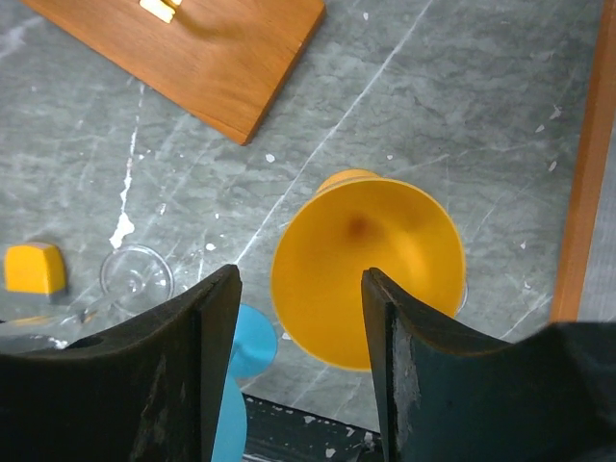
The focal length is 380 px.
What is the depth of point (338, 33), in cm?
28.9
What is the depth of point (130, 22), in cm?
28.0
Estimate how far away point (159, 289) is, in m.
0.345
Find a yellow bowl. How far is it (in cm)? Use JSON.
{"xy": [422, 244], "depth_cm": 18.3}
